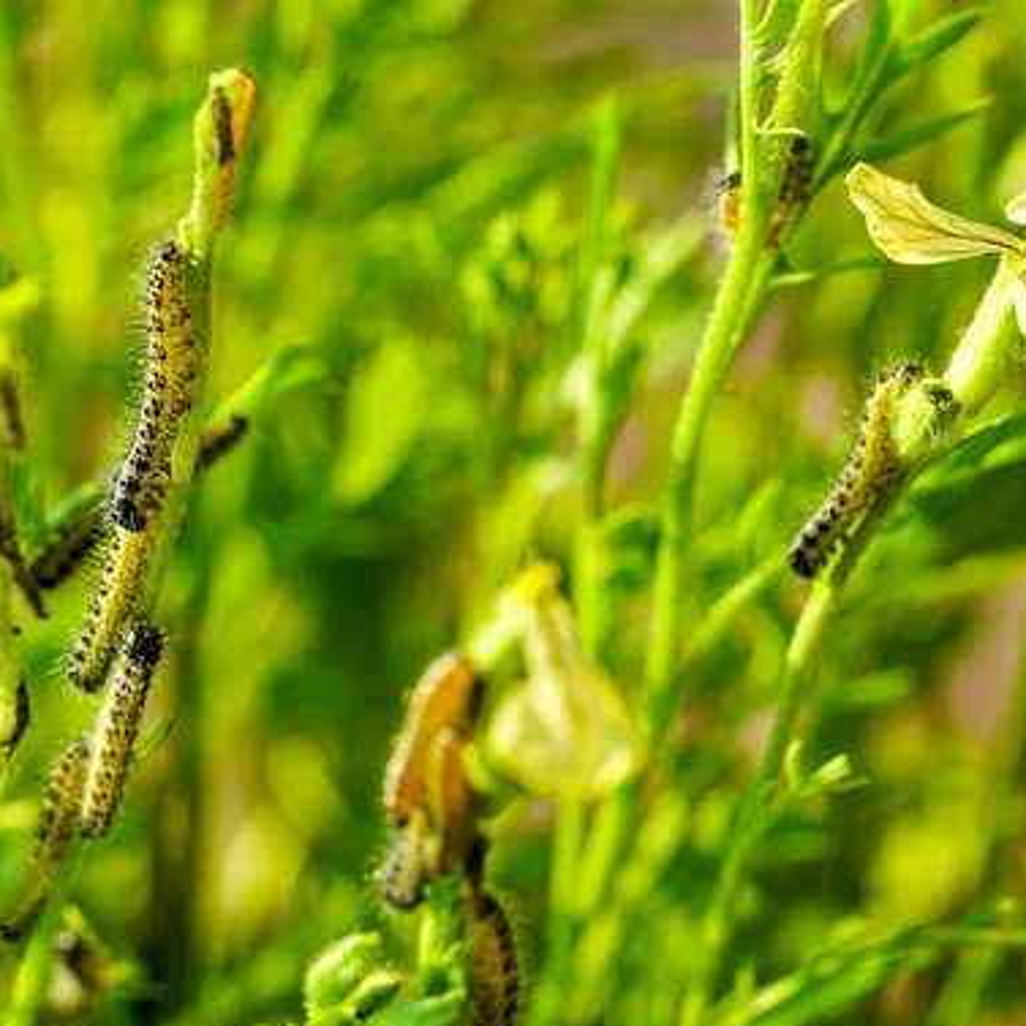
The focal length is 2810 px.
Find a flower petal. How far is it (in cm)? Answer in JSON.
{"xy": [918, 221], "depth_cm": 22.2}
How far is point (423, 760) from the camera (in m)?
0.202
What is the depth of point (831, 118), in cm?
24.2
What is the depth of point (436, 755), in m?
0.199
